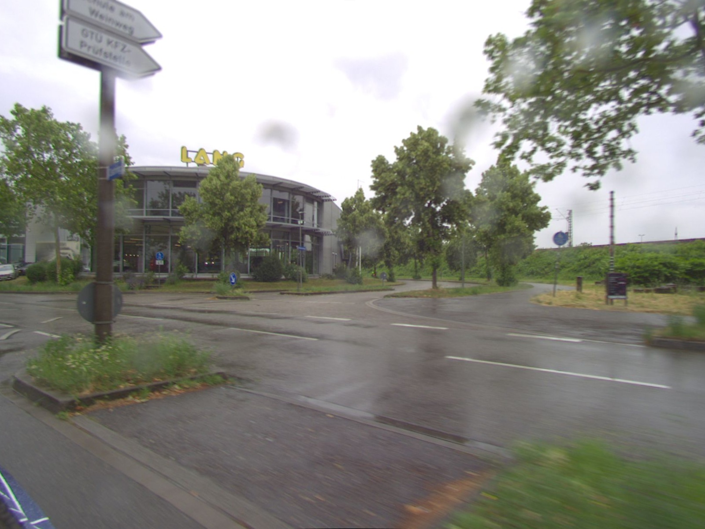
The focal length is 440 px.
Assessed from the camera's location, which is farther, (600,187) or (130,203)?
(130,203)

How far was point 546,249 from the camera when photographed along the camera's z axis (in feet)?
247

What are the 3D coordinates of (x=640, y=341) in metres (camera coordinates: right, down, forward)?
(5.40, 1.40, 8.23)

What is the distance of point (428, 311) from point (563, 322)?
4209mm

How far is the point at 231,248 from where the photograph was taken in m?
35.3

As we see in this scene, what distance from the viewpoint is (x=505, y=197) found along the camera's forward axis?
32.8 m

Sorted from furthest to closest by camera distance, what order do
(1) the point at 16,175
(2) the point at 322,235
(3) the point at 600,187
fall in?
(2) the point at 322,235 → (1) the point at 16,175 → (3) the point at 600,187

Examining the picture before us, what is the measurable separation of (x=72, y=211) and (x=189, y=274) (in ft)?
38.9

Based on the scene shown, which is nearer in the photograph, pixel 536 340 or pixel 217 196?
pixel 536 340

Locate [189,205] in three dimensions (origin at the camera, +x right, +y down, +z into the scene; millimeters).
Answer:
(-11794, -4135, 31776)

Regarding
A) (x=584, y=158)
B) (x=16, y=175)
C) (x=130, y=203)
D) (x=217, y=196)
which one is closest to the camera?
(x=584, y=158)

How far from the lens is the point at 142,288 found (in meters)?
33.4

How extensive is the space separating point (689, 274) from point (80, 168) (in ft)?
148

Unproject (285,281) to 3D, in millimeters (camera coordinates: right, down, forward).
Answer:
(-6219, 1495, 40781)

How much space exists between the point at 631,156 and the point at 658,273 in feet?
87.6

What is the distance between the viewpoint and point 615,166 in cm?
1300

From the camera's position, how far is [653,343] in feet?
26.0

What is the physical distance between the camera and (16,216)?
36.0 meters

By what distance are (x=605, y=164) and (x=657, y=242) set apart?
5626 cm

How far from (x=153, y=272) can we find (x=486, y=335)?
1345 inches

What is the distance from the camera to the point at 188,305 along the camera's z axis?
58.3ft

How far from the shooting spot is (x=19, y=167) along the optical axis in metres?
25.0

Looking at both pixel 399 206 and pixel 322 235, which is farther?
pixel 322 235
